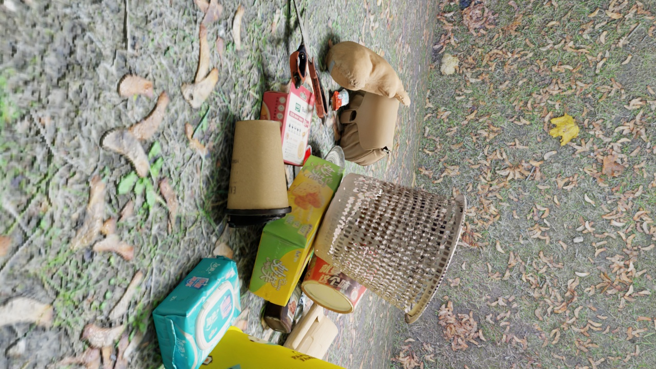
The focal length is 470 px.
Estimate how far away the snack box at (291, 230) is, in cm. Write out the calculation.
Edges: (320, 158), (265, 299)
True size across the line of sight ≈ 25.3 cm
Size in the image = sqrt((320 - 265)^2 + (299 - 158)^2) = 151 px
Distance from the camera = focal length * true size / size in the image = 470 * 25.3 / 151 = 78.7 cm
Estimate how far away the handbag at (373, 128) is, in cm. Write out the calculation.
Edges: (367, 91), (367, 165)
True size across the line of sight ≈ 17.6 cm
Size in the image = 165 - 91 = 74 px
Distance from the camera = focal length * true size / size in the image = 470 * 17.6 / 74 = 111.8 cm
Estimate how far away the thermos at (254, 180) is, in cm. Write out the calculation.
Edges: (246, 119), (260, 223)
True size across the line of sight ≈ 14.4 cm
Size in the image = sqrt((260 - 246)^2 + (223 - 119)^2) = 105 px
Distance from the camera = focal length * true size / size in the image = 470 * 14.4 / 105 = 64.5 cm
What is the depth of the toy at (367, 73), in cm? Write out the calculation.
Edges: (325, 61), (403, 84)
True size across the line of sight ≈ 17.4 cm
Size in the image = sqrt((403 - 325)^2 + (84 - 61)^2) = 81 px
Distance from the camera = focal length * true size / size in the image = 470 * 17.4 / 81 = 101.0 cm
